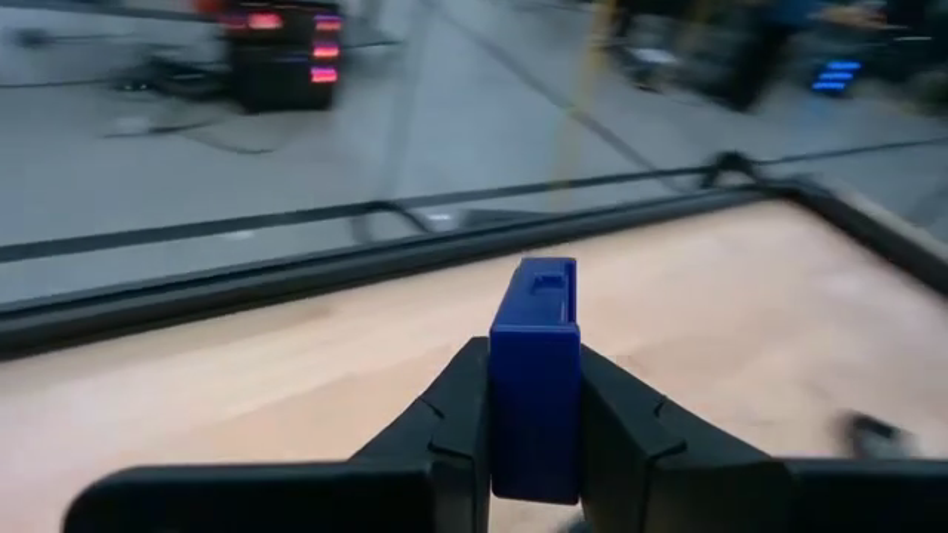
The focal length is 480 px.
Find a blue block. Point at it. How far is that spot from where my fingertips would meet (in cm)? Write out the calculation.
Where the fingertips would meet: at (522, 355), depth ≈ 11.0 cm
Blue block: at (535, 330), depth ≈ 8.5 cm
Forward = object depth - fingertip depth = 8.5 - 11.0 = -2.5 cm
Right of the fingertips ≈ 0.0 cm
Down from the fingertips ≈ -0.9 cm
Distance = √(forward² + right² + down²) = √((-2.5)² + 0.0² + (-0.9)²) = 2.7 cm
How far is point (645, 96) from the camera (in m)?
3.818
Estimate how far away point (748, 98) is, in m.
4.034
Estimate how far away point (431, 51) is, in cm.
343.3
